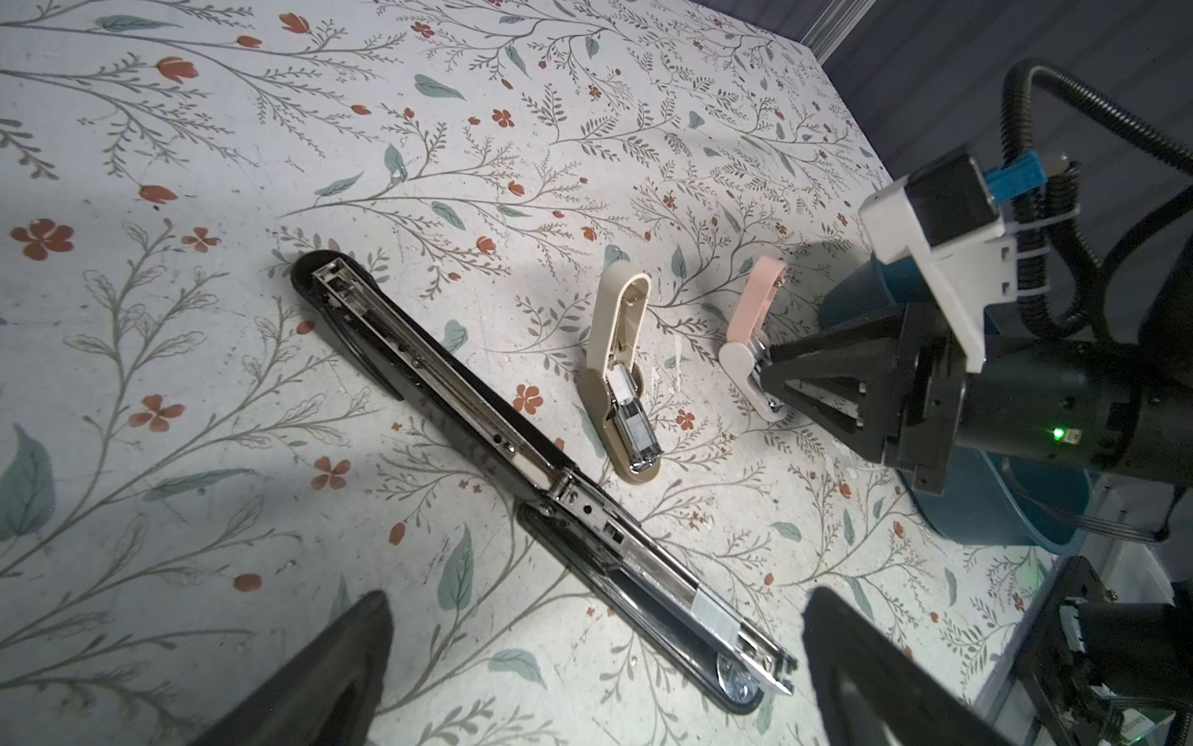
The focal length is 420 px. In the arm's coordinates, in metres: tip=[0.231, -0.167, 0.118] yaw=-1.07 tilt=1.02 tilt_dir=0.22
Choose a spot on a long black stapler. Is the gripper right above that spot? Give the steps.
Long black stapler: at (516, 452)
Where the gripper would land: (490, 616)
Error right in the image: about 0.000 m
Error up in the image: about 0.060 m
Image right, in the arm's axes = (cos(yaw), sin(yaw)) = (cos(-1.07), sin(-1.07)) = (0.480, -0.877)
Image up, in the arm's axes = (-sin(yaw), cos(yaw)) = (0.877, 0.480)
Move = error right * image right + error up * image up = 0.000 * (0.480, -0.877) + 0.060 * (0.877, 0.480) = (0.053, 0.029) m
Target = tip + move = (0.231, -0.167) + (0.053, 0.029) = (0.284, -0.138) m
Distance to move = sqrt(0.053^2 + 0.029^2) = 0.060 m
Lined up (within 0.02 m)? 0.060 >= 0.02, so no
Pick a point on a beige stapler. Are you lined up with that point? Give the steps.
Beige stapler: at (624, 380)
Where the gripper would land: (490, 616)
Error right in the image: about 0.056 m
Error up in the image: about 0.106 m
Image right, in the arm's axes = (cos(yaw), sin(yaw)) = (cos(-1.07), sin(-1.07)) = (0.480, -0.877)
Image up, in the arm's axes = (-sin(yaw), cos(yaw)) = (0.877, 0.480)
Move = error right * image right + error up * image up = 0.056 * (0.480, -0.877) + 0.106 * (0.877, 0.480) = (0.120, 0.002) m
Target = tip + move = (0.231, -0.167) + (0.120, 0.002) = (0.351, -0.165) m
Distance to move = sqrt(0.120^2 + 0.002^2) = 0.120 m
Lined up (within 0.02 m)? 0.120 >= 0.02, so no
